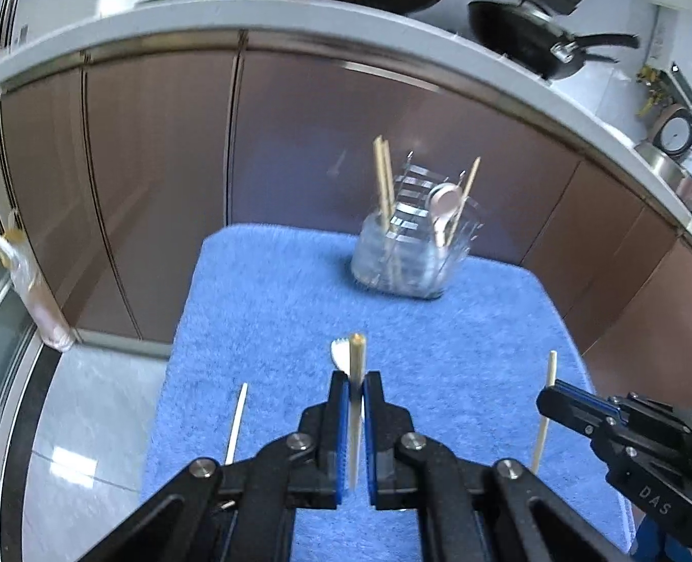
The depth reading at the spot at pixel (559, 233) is 20.6 inches.
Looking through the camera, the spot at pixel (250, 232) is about 17.9 inches away.
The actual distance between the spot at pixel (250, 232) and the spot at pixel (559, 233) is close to 22.8 inches.
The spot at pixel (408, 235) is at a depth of 14.6 inches.
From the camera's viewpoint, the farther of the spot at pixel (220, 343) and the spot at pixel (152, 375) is the spot at pixel (152, 375).
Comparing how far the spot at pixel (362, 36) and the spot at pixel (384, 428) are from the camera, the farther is the spot at pixel (362, 36).
